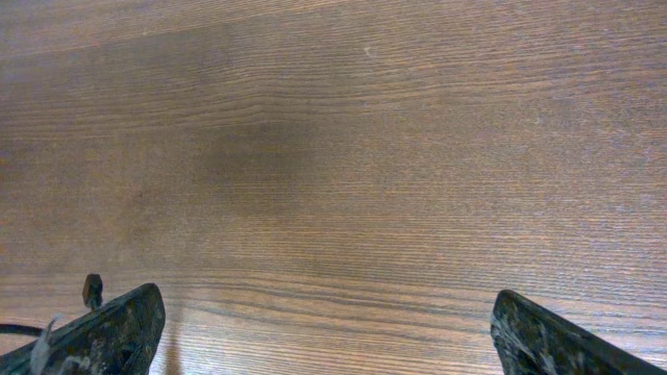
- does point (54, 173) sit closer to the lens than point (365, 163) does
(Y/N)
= N
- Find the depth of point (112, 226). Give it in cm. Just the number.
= 31.5
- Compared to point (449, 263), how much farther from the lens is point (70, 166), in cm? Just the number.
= 10.2
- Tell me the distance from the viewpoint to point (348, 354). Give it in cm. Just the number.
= 24.5
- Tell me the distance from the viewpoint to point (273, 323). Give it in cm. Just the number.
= 26.2
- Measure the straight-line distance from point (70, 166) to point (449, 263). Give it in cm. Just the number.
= 37.2
